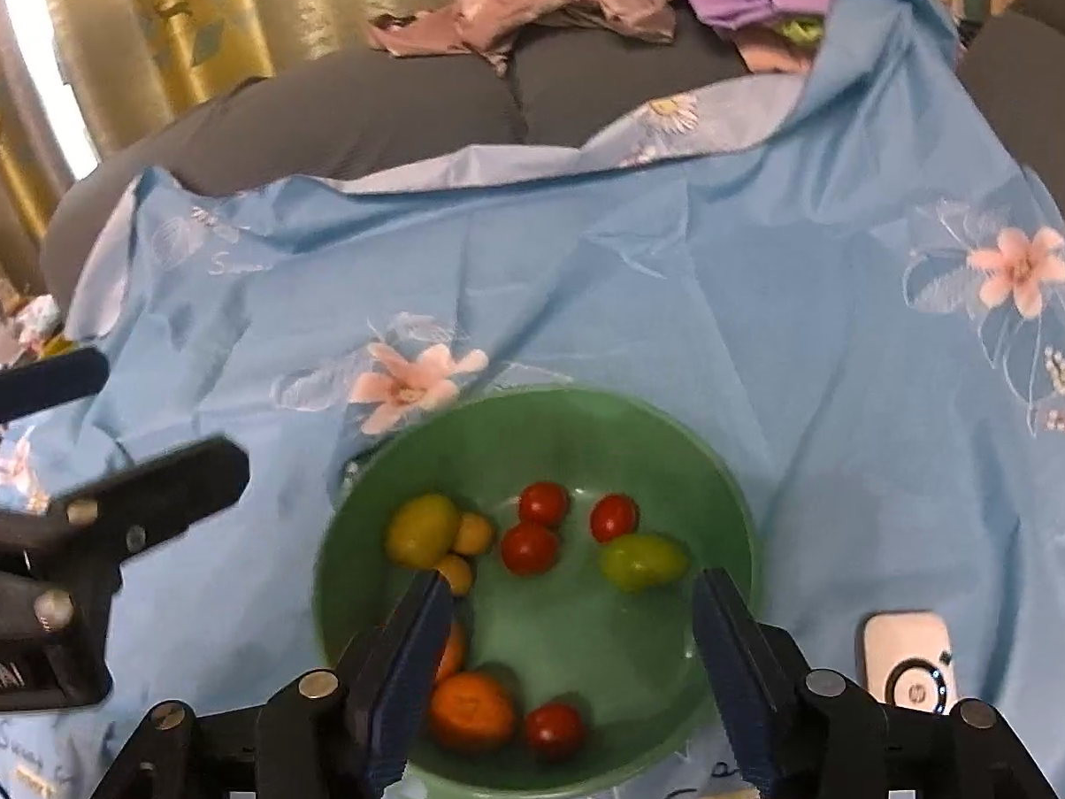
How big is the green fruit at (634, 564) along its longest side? 4.4 centimetres.
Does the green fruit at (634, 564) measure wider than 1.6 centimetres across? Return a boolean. True
